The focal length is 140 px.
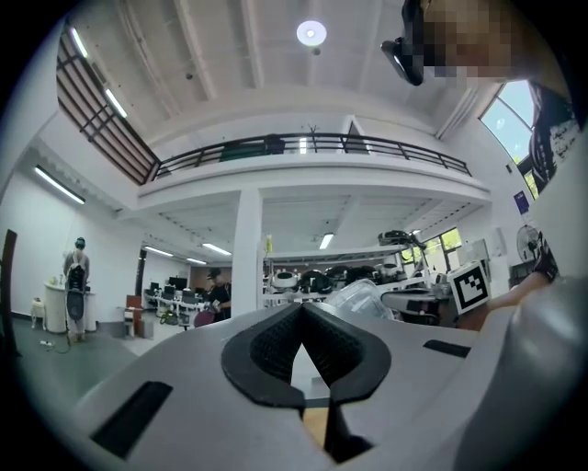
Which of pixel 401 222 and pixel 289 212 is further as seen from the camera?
pixel 401 222

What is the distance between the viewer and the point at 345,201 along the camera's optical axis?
2418 mm

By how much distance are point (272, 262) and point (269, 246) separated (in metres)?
0.460

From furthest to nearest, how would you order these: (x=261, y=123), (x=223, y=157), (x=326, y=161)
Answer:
1. (x=261, y=123)
2. (x=223, y=157)
3. (x=326, y=161)

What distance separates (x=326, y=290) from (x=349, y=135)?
259.9 cm

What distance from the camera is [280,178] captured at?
1.622 meters

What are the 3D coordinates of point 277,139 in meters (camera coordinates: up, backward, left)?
(1.691, -2.184, 0.365)

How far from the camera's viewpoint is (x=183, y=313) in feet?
12.505

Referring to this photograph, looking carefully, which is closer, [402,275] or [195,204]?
[402,275]

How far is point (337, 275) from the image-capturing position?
142.3 cm

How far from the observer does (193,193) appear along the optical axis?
1603 mm

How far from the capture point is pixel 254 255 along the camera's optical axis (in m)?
1.386

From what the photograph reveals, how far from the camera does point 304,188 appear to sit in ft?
5.385

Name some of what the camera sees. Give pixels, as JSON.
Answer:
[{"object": "person", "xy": [74, 275]}, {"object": "container", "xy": [360, 296]}]

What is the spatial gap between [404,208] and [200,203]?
12.975 ft

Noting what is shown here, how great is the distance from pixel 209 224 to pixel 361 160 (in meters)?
3.219

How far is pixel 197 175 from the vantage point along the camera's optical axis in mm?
1602

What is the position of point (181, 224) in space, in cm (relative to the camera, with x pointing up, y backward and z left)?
(22.3, -281.3, 283.6)
